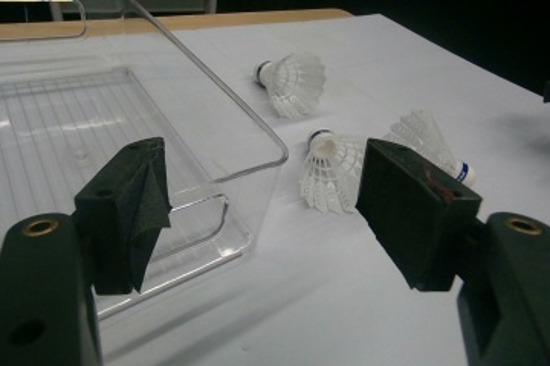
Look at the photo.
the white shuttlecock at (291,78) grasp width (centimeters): 6
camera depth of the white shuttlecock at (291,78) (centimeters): 33
